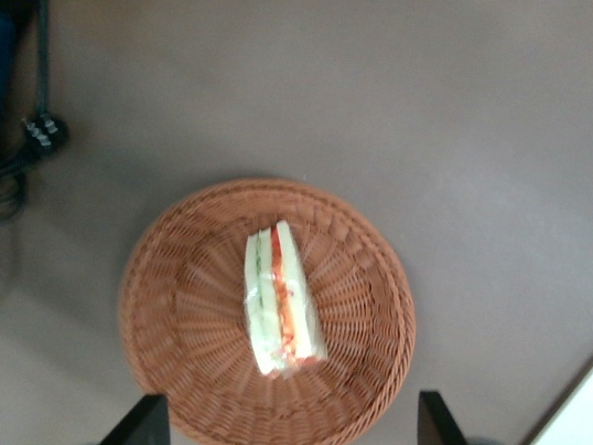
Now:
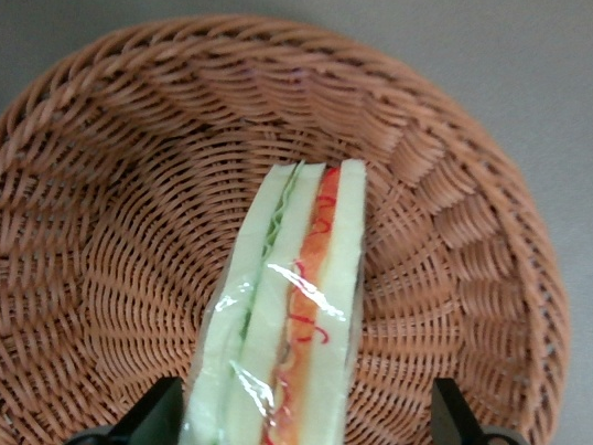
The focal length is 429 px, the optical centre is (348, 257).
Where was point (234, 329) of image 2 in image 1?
[257, 304]
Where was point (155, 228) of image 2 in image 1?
[204, 287]
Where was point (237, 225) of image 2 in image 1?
[242, 271]
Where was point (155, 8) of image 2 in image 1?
[168, 188]
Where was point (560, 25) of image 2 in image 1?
[347, 129]
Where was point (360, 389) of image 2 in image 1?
[330, 326]
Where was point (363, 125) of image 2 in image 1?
[278, 206]
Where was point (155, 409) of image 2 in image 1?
on the gripper
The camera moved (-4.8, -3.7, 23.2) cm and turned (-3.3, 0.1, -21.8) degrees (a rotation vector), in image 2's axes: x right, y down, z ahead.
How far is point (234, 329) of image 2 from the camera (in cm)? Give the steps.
Match in image 1: (257, 304)
Lens distortion: small
Without the rotation = (257, 304) rotated by (3.3, -0.1, 21.8) degrees = (250, 243)
Shift in y = 243 - 329 = -86 px
Pixels from centre = 243 - 257 = -14 px
Depth = (focal length * move down - pixels from centre * move ahead) / shift = (429 * (-3.7) - (-14) * 23.2) / (-86) = (-1587.3 - (-324.8)) / (-86) = -1262.5 / (-86) = 14.7 cm
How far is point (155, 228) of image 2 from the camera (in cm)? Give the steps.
Match in image 1: (204, 287)
Lens distortion: small
Without the rotation = (204, 287) rotated by (3.3, -0.1, 21.8) degrees = (207, 207)
Shift in x = 207 - 155 = 52 px
Pixels from centre = 207 - 348 = -141 px
Depth = (focal length * move right - pixels from centre * move ahead) / shift = (429 * (-4.8) - (-141) * 23.2) / 52 = (-2059.2 - (-3271.2)) / 52 = 1212 / 52 = 23.3 cm
